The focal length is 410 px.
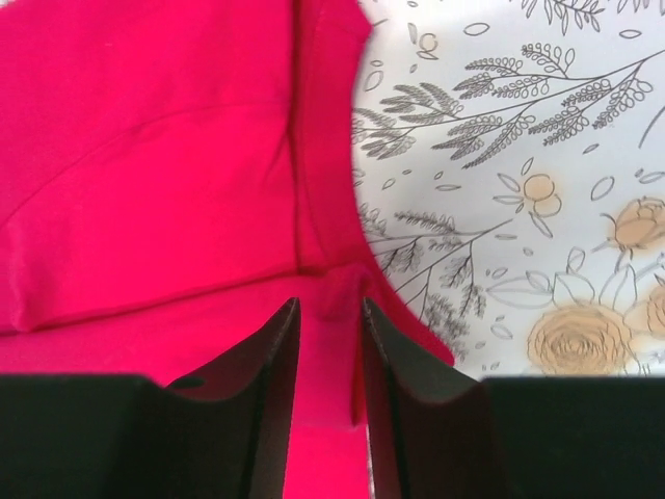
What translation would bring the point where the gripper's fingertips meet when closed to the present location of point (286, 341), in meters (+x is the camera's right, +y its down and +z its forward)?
(-0.011, 0.003, -0.044)

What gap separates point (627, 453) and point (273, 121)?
16.2 cm

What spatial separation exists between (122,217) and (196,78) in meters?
0.083

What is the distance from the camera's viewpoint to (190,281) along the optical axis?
0.211 meters

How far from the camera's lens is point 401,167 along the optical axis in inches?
6.49

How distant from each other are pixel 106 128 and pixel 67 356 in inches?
5.78

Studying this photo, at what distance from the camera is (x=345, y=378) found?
0.615ft

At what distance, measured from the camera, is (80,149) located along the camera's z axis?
20.0 centimetres

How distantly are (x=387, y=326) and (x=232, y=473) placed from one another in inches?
2.35

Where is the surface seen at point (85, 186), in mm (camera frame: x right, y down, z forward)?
(-126, -34, 206)

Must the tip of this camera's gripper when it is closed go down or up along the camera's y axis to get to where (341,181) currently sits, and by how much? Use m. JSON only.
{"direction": "up", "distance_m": 0.050}

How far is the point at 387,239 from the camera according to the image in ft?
0.584

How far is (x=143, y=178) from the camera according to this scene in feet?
0.637

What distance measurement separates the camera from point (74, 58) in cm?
18.2

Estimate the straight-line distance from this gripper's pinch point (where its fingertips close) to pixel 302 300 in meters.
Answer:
0.042

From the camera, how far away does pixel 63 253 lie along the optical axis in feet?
0.746

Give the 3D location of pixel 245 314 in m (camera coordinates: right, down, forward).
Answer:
(-0.044, 0.030, 0.206)

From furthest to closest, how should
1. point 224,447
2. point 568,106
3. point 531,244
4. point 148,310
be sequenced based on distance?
point 148,310
point 531,244
point 568,106
point 224,447

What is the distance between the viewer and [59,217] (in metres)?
0.218

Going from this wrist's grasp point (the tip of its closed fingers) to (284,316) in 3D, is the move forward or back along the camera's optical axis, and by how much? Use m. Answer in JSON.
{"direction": "back", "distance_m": 0.027}

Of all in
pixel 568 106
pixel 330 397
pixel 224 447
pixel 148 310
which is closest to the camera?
pixel 224 447

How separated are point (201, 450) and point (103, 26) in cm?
19.0

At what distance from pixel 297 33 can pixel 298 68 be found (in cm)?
1.2

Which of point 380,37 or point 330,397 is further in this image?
point 330,397

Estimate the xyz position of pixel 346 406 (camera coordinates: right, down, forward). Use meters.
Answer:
(0.006, 0.071, 0.190)

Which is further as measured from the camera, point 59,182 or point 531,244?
point 59,182

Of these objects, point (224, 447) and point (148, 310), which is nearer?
point (224, 447)
